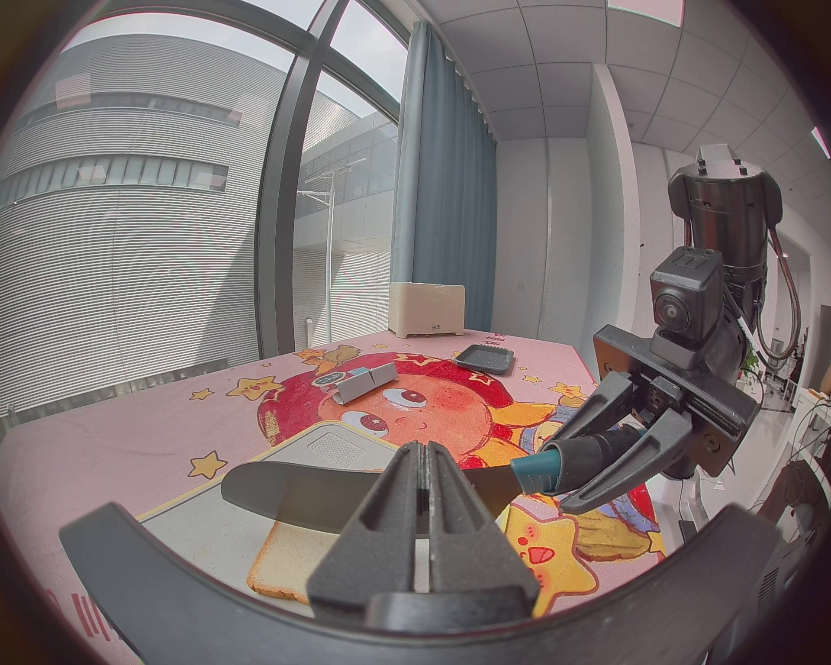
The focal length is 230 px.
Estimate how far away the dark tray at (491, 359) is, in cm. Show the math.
Real span ≈ 11.3 cm
Edges: (460, 353), (511, 363)
Apparent span = √((511 - 460)² + (363 - 353)²) = 52 px
Depth = focal length · real span / apparent span = 230 · 11.3 / 52 = 50.0 cm
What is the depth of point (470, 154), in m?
1.552
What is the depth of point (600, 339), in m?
0.120
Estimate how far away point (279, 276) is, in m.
0.640
